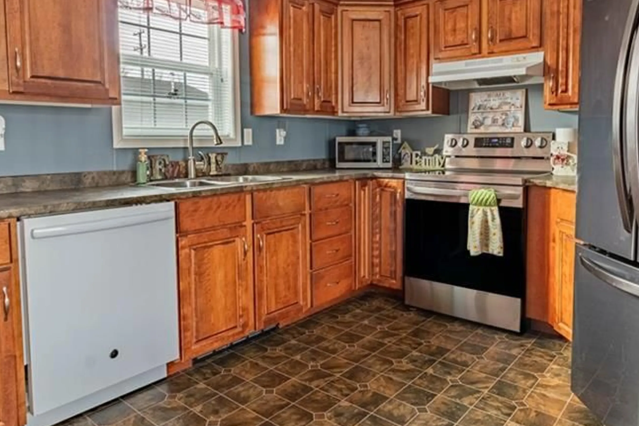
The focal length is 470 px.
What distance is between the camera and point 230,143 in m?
3.26

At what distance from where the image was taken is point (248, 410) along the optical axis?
2.11 meters

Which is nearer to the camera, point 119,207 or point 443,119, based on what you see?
point 119,207

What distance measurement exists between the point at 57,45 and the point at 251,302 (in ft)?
5.30

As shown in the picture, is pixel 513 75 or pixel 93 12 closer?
pixel 93 12

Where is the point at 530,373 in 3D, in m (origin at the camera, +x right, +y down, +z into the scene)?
(1.06, 0.79, 2.40)

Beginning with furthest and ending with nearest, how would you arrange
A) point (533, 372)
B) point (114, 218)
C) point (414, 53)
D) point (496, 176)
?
point (414, 53) > point (496, 176) > point (533, 372) > point (114, 218)

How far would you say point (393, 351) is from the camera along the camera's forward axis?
8.70 ft

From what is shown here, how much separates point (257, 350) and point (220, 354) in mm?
201

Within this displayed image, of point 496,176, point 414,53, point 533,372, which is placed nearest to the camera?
point 533,372

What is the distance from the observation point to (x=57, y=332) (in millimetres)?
1910

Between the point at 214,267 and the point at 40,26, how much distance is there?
1370mm

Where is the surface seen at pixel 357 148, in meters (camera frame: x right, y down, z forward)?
(0.31, -0.54, 3.81)

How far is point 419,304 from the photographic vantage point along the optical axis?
327 cm

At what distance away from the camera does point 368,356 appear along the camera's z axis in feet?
8.52

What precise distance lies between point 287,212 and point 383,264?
3.20 feet

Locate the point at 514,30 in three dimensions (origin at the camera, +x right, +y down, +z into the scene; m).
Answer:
(1.28, -1.20, 2.97)

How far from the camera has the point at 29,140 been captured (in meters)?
2.28

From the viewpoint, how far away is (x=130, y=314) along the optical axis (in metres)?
2.14

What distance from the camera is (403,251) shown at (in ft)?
10.9

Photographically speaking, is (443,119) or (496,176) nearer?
(496,176)

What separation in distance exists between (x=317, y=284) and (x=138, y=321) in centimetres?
124

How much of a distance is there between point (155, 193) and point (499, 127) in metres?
2.46
